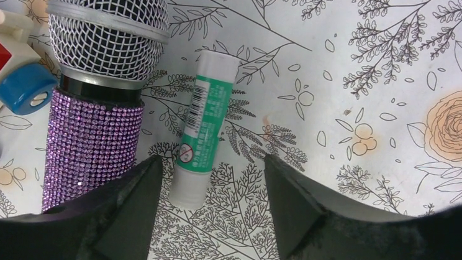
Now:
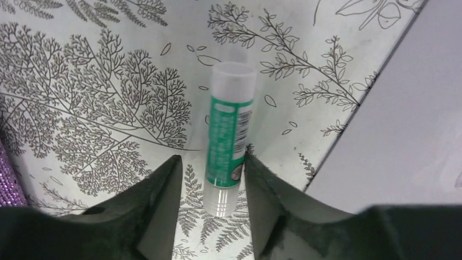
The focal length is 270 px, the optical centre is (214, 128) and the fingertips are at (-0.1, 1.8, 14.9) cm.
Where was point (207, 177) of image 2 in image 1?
out of view
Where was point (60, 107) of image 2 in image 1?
[181, 215]
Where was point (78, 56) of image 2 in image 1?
[219, 179]
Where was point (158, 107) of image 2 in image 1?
[272, 232]
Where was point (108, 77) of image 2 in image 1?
[239, 199]
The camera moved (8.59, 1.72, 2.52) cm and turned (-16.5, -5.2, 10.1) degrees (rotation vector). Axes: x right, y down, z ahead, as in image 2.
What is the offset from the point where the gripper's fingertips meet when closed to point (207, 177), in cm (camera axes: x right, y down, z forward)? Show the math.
Match in image 1: out of view, so can't triangulate
Depth ≈ 14.7 cm
Right of the camera = (x − centre x) × depth / focal length = (207 − 214) × 14.7 / 270 = -0.4 cm
Down from the camera = (y − centre y) × depth / focal length = (177 − 128) × 14.7 / 270 = 2.7 cm
Offset = (right, down, depth) − fingertips = (-0.4, 2.7, 14.7) − (-0.1, 1.8, 14.9) = (-0.3, 0.9, -0.2) cm
Is that point where the fingertips would close? yes
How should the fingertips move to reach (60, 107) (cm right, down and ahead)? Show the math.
Match in image 1: (181, 215)
Lens distortion: small
With the camera's turn undone = (181, 215) rotated by (16.5, 5.2, -10.1) degrees = (215, 137)
Parallax in x = 215 − 60 = 155 px
Pixels from centre = 215 − 214 = 1 px
Depth = (focal length × move right − pixels from centre × move ahead) / parallax = (270 × 8.59 − 1 × 2.52) / 155 = (2319.3 − 2.52) / 155 = 2316.78 / 155 = 14.9 cm
Right of the camera = (x − centre x) × depth / focal length = (60 − 214) × 14.9 / 270 = -8.5 cm
Down from the camera = (y − centre y) × depth / focal length = (107 − 128) × 14.9 / 270 = -1.2 cm
Offset = (right, down, depth) − fingertips = (-8.5, -1.2, 14.9) − (-0.1, 1.8, 14.9) = (-8.4, -3.0, 0.0) cm
Is that point where the fingertips would close? no
